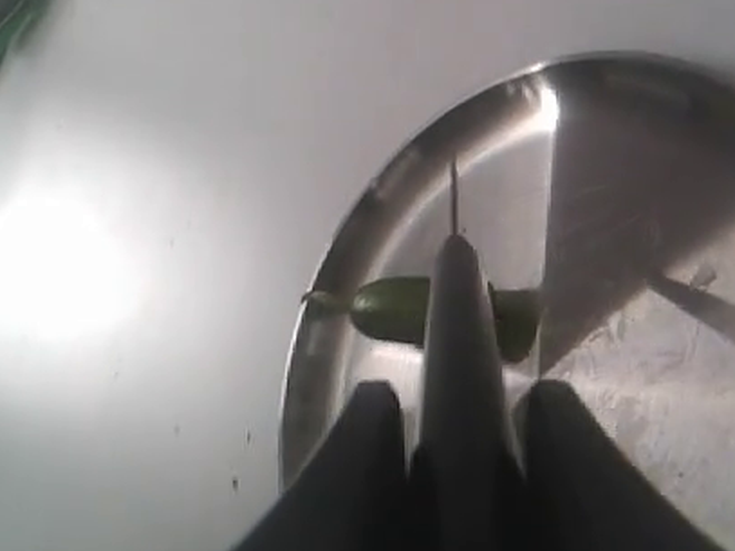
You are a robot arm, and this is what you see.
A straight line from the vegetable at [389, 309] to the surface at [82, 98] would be 42.5 cm long.
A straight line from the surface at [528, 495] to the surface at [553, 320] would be 27.0 cm long.
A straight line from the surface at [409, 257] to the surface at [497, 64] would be 10.2 cm long.
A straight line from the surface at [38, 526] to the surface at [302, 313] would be 25.1 cm long.
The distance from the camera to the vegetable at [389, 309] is 38.7 cm.
